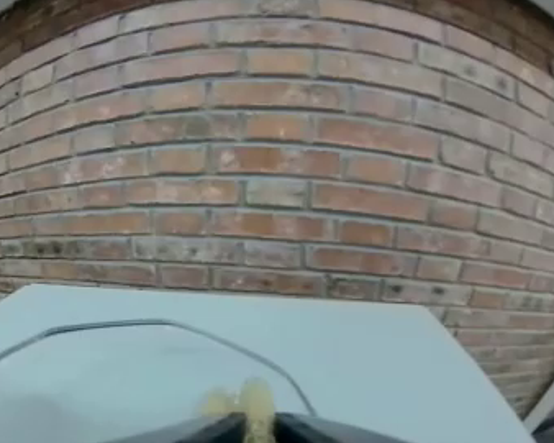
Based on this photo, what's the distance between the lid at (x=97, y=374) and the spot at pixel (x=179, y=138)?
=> Approx. 40.4cm.
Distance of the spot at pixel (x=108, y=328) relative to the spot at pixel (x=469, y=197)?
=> Approx. 68.9cm.
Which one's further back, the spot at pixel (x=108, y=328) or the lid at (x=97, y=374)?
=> The spot at pixel (x=108, y=328).
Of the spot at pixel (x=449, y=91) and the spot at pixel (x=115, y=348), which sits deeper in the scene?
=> The spot at pixel (x=449, y=91).
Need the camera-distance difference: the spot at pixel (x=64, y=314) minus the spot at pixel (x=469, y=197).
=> Approx. -14.9cm.
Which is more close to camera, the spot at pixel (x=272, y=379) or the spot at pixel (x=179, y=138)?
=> The spot at pixel (x=272, y=379).
